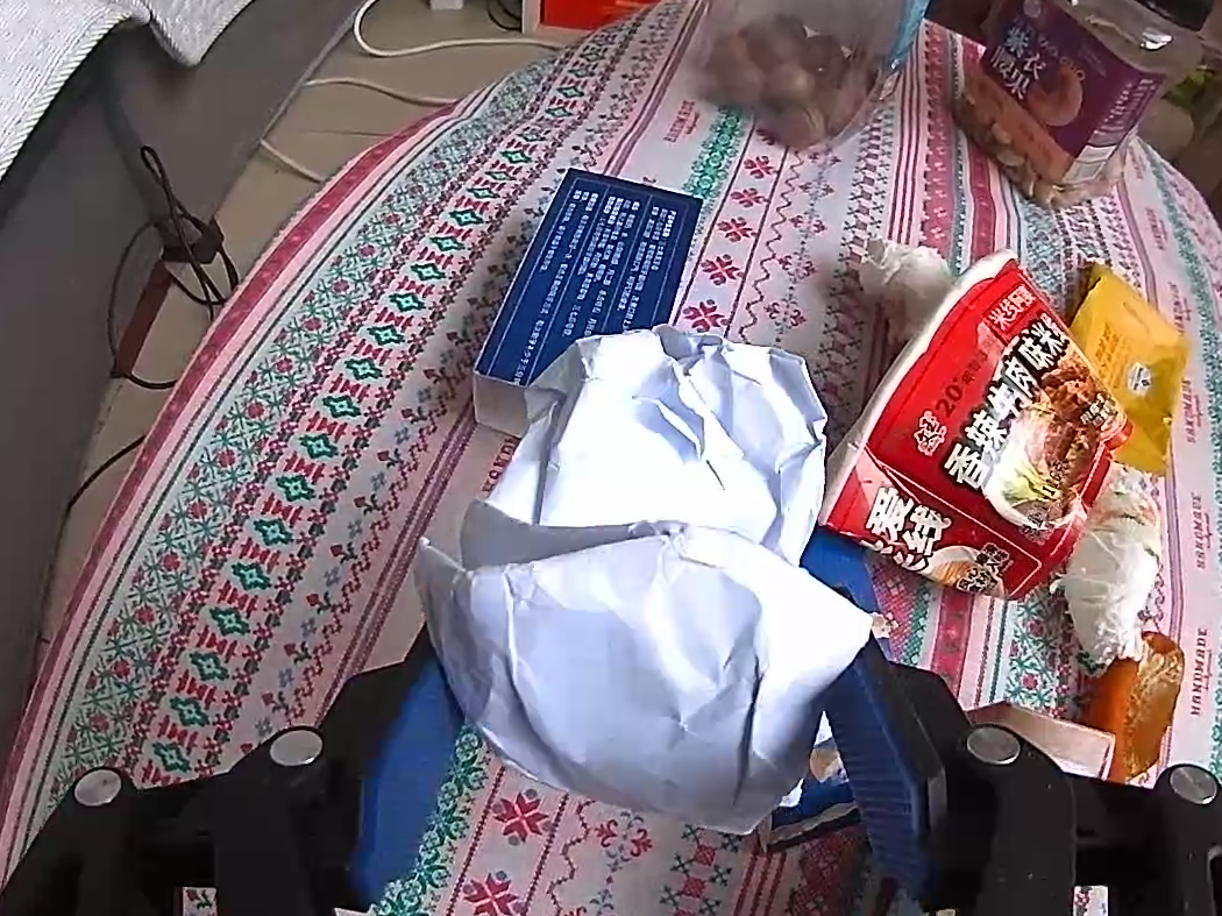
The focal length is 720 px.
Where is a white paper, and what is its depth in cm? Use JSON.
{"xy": [631, 629], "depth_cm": 9.5}
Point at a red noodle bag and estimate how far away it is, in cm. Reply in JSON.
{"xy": [973, 466], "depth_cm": 21.4}
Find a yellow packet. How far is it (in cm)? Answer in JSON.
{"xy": [1135, 350], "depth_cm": 31.2}
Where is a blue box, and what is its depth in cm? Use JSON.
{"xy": [604, 267], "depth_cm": 24.9}
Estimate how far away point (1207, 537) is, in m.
0.271
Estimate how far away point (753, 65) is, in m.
0.336
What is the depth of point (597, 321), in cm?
23.5
